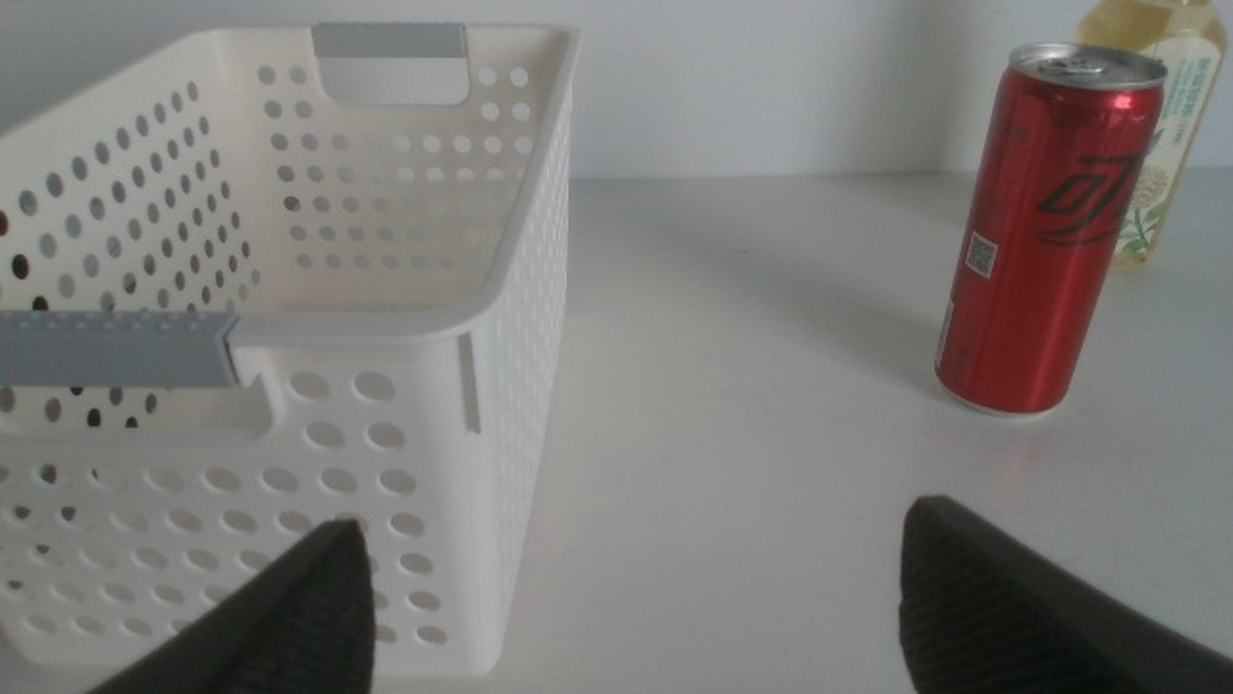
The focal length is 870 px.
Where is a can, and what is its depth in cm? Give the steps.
Pixel: (1041, 232)
Edges: (1001, 411), (1092, 46)
Apparent span = √((1092 − 1001)² + (411 − 46)²) = 376 px
Physical span ≈ 14.9 cm
Depth = focal length × physical span / apparent span = 870 × 14.9 / 376 = 34.5 cm
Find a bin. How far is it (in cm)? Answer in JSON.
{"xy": [291, 347], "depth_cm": 18.5}
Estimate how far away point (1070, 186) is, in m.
0.315
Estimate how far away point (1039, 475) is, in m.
0.351
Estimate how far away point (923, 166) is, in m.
0.616
